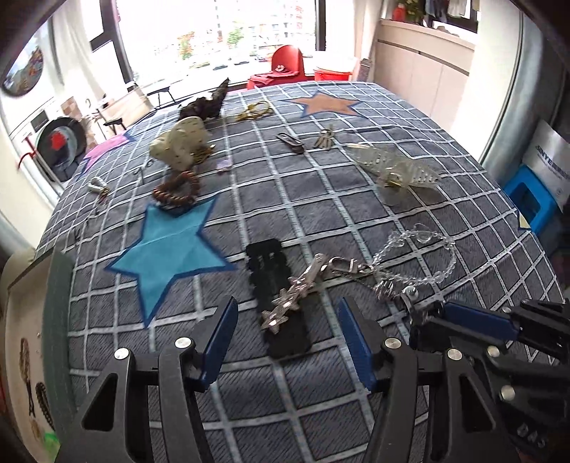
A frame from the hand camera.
[INFO] the checked cloth @ x=356, y=185 camera distance (millimetres): 201
[INFO] the dark scrunchie @ x=207, y=102 depth beyond the black hair clip @ x=276, y=285 (millimetres): 132
[INFO] camera-to-point at x=153, y=98 distance (millimetres): 1150
[INFO] the silver star clip @ x=290, y=303 camera depth (millimetres): 132
